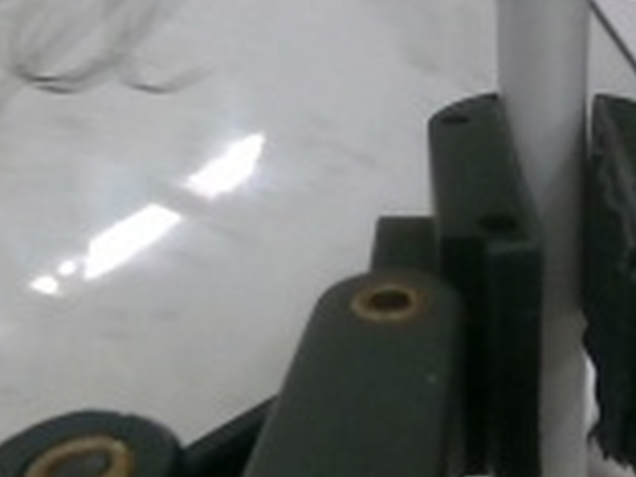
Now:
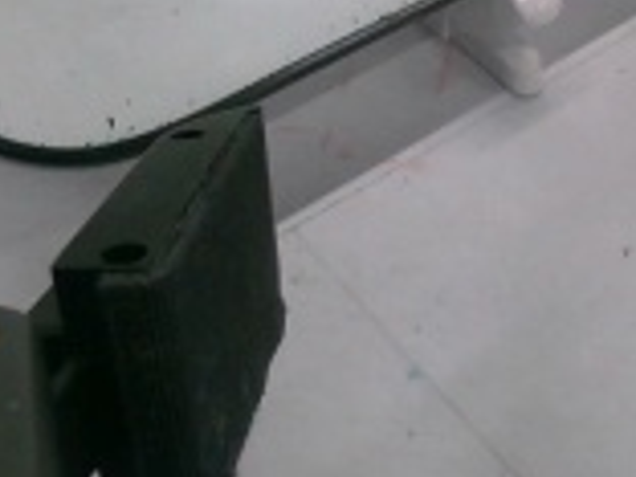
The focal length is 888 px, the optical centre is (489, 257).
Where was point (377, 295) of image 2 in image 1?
out of view
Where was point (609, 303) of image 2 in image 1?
out of view
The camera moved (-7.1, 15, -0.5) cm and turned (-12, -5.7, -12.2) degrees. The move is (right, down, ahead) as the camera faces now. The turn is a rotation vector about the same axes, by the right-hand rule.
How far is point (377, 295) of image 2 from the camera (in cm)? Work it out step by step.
Match in image 1: out of view, so can't triangulate
Estimated depth ~ 17.9 cm
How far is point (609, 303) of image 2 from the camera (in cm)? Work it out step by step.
Match in image 1: out of view, so can't triangulate
Estimated depth ~ 18.5 cm
